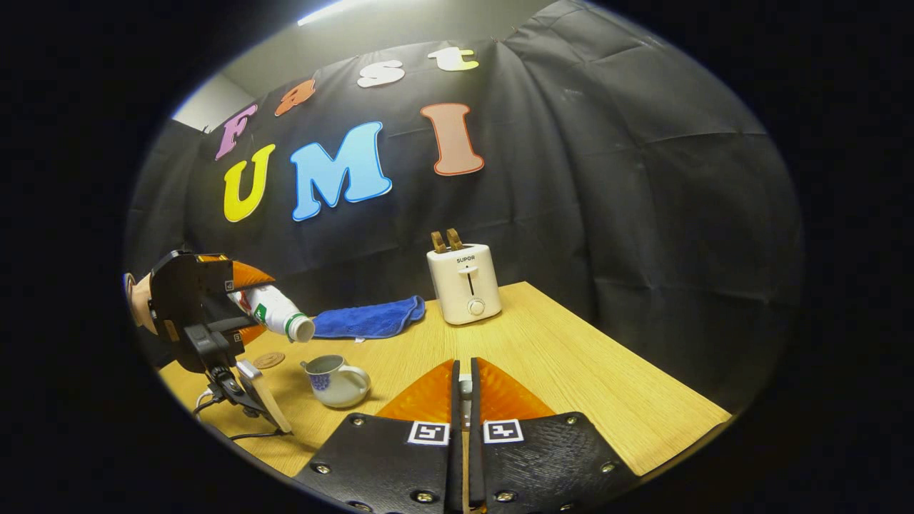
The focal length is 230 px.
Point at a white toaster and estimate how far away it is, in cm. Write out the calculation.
Pixel: (465, 282)
Edges: (435, 290), (495, 277)
Size in pixels = √((495 - 435)² + (290 - 277)²) = 61 px
Physical size ≈ 12.4 cm
Depth = focal length · physical size / size in pixels = 230 · 12.4 / 61 = 46.8 cm
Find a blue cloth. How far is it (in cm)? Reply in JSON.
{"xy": [368, 319], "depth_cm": 47.7}
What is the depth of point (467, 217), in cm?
69.5
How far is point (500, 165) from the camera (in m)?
0.684
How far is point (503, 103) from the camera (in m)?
0.636
